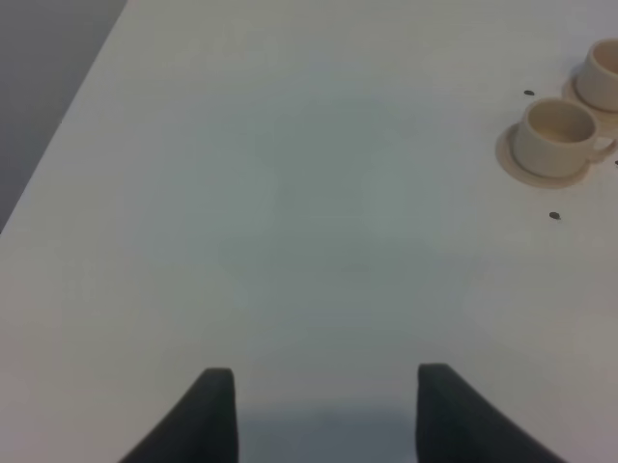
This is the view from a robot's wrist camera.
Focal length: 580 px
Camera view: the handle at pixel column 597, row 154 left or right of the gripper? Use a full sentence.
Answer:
Measured against the claw, the handle at pixel column 597, row 154 lies right.
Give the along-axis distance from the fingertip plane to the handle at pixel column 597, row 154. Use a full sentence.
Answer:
The along-axis distance from the fingertips to the handle at pixel column 597, row 154 works out to 10.8 in.
